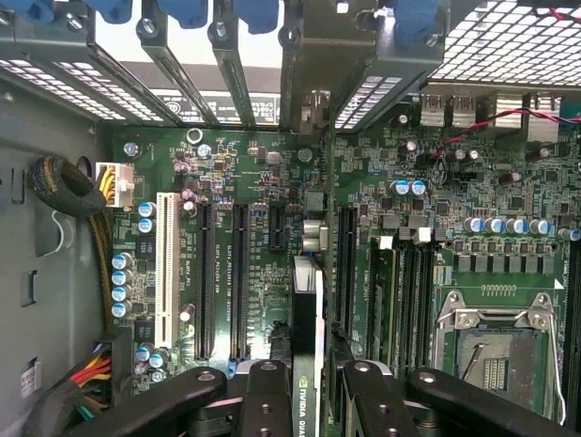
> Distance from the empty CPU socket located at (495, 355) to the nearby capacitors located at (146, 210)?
~22.4 cm.
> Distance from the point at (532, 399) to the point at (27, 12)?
~30.2 cm.
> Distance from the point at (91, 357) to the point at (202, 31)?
~16.6 cm.
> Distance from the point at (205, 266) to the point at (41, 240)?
~8.2 cm.
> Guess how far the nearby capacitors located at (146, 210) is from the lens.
~20.8 cm.
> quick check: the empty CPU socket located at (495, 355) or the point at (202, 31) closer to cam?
The point at (202, 31).
